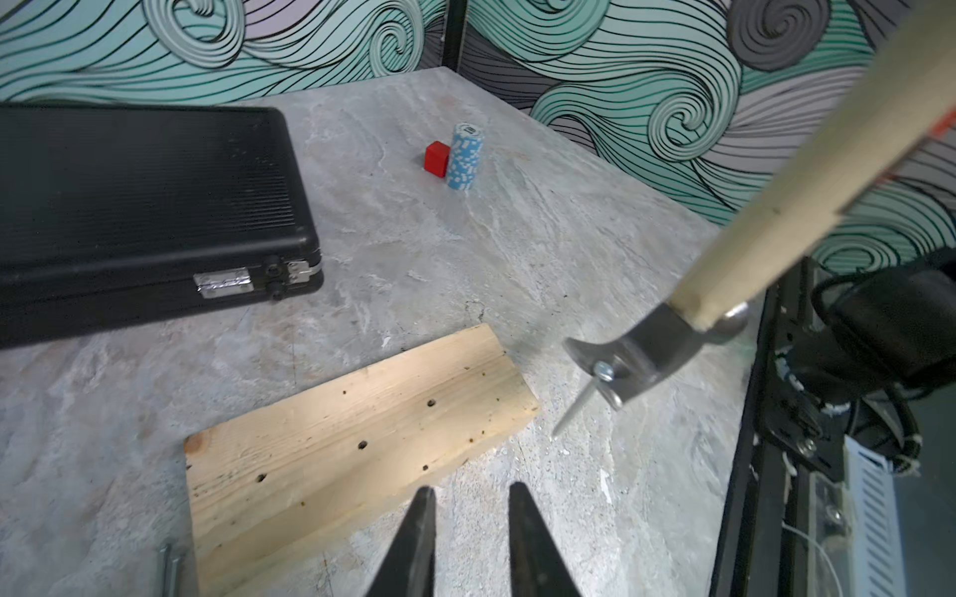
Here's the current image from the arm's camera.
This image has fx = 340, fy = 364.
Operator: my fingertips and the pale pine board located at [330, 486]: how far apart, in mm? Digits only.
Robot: 126
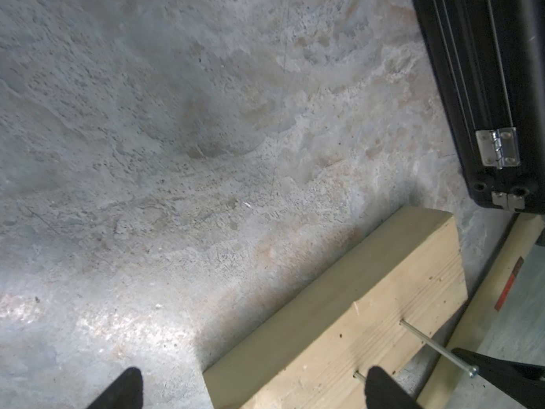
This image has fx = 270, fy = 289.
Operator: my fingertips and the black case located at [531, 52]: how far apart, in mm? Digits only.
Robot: 237
